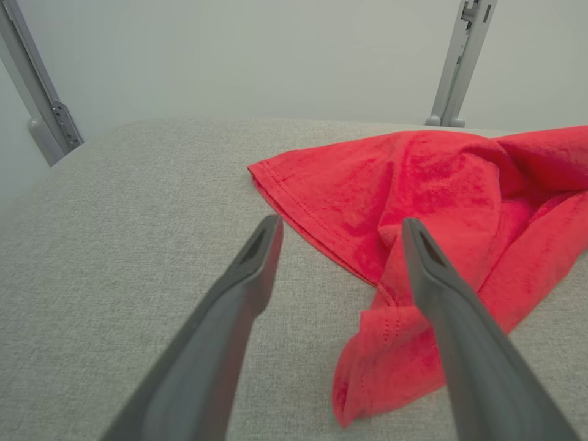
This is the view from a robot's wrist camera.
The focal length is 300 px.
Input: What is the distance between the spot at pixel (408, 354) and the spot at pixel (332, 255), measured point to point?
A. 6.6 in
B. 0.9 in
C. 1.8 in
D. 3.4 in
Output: D
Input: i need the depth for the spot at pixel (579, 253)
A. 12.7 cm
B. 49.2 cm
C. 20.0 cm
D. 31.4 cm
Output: C
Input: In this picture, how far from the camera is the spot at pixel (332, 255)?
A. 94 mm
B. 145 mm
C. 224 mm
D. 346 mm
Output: C
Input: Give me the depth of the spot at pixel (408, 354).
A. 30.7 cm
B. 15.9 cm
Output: B
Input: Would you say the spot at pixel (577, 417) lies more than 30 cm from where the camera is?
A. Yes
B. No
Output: B
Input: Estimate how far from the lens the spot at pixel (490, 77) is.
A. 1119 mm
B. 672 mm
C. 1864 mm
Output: B
